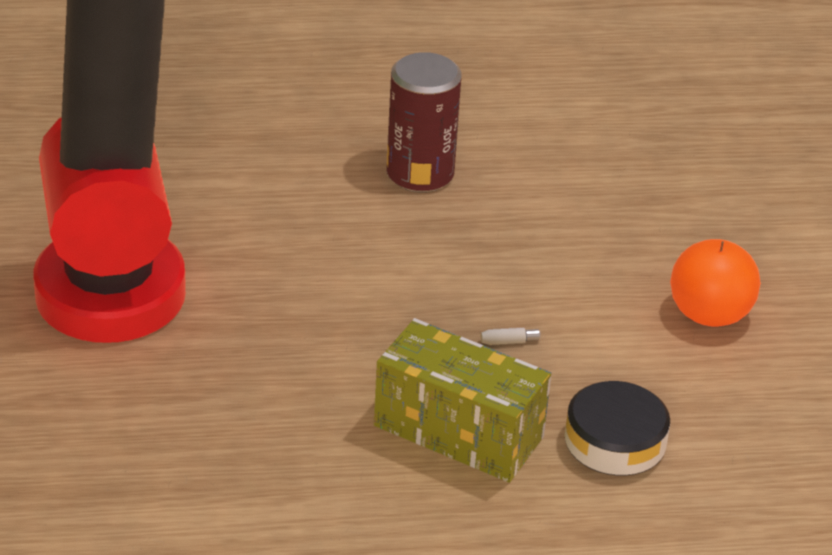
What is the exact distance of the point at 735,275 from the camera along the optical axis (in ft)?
5.81

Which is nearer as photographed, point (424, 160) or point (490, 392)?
point (490, 392)

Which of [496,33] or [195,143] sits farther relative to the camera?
[496,33]

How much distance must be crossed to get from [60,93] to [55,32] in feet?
0.37

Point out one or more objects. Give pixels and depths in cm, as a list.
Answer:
- can (617,427): 165.8 cm

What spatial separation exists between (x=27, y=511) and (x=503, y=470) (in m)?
0.38

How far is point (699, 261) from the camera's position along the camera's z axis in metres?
1.78

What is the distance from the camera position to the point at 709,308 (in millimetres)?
1775

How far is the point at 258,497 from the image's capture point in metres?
1.63

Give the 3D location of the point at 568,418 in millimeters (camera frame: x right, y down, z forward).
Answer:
(125, 116, 1671)

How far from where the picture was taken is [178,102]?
6.705ft

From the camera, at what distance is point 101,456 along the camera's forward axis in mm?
1654

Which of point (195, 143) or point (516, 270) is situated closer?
point (516, 270)

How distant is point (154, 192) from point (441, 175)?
0.35m

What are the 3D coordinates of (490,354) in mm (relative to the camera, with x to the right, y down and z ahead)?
(61, 63, 1661)

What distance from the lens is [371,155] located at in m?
1.99

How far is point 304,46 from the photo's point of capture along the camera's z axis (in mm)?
2134

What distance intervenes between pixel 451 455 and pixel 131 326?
1.002ft
